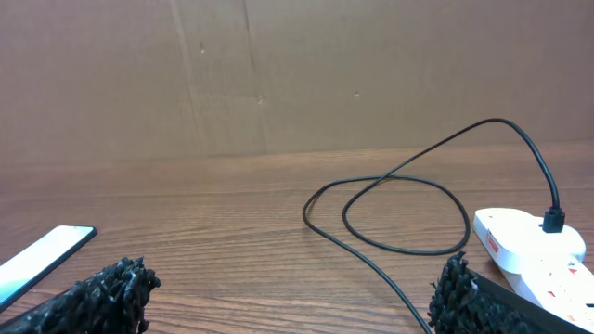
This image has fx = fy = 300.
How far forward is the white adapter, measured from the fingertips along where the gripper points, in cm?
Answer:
Close to 13.9 centimetres.
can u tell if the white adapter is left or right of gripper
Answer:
The white adapter? right.
